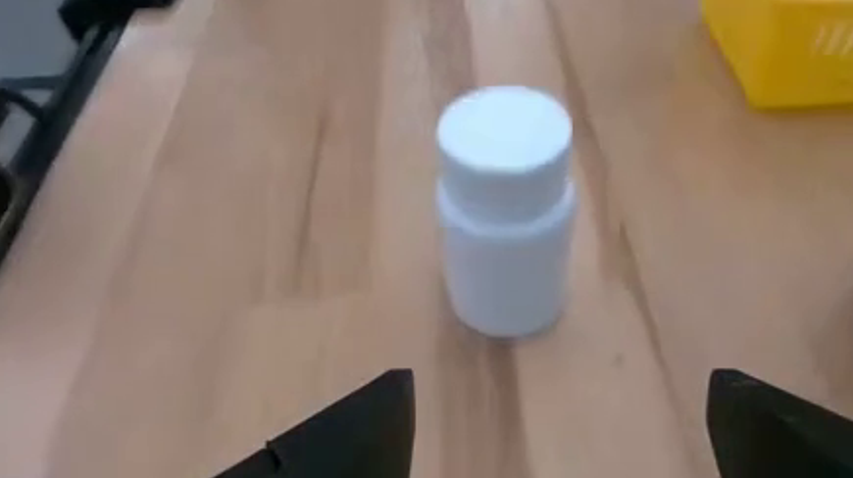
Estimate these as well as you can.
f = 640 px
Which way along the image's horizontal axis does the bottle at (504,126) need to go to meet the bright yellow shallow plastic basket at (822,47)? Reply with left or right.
right

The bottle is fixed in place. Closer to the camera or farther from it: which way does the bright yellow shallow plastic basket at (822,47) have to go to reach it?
closer

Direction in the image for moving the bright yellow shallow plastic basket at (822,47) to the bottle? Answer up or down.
down

